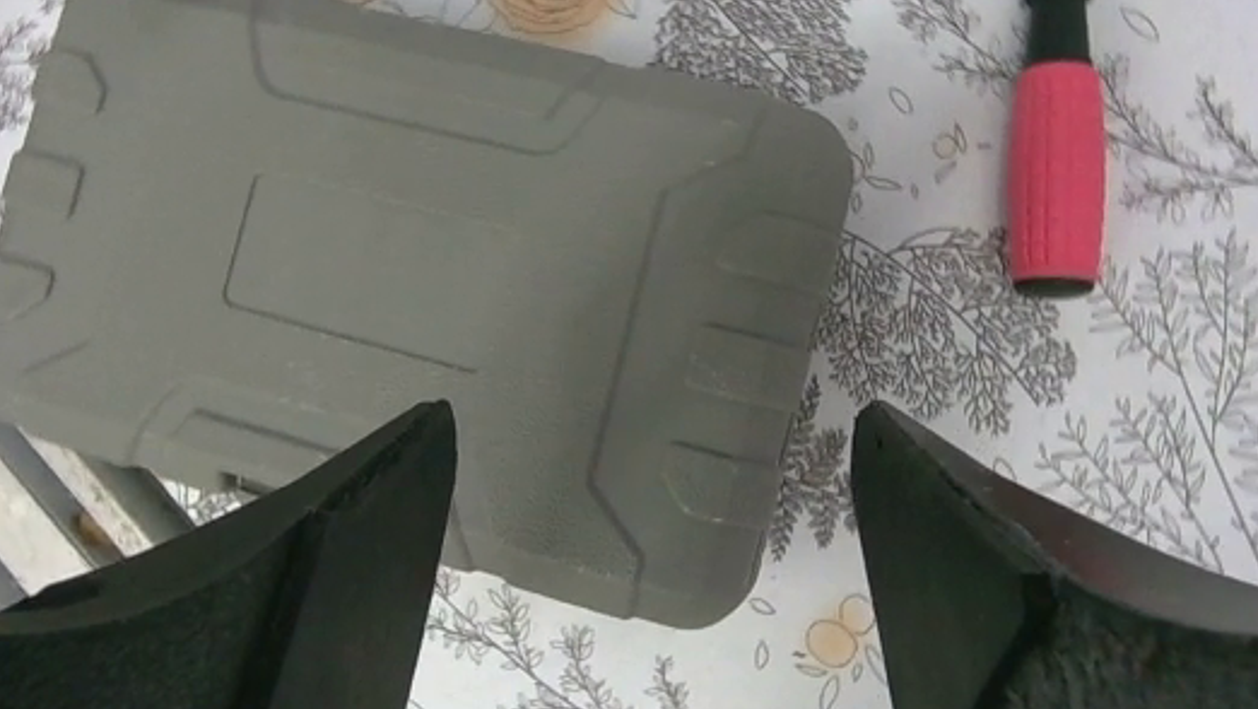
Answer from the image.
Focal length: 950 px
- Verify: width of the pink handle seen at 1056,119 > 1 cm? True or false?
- True
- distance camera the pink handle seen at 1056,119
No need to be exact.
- 22 cm
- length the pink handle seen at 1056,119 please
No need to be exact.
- 5 cm
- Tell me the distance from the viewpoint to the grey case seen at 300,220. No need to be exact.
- 21 cm
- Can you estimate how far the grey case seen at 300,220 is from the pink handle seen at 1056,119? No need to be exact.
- 18 cm
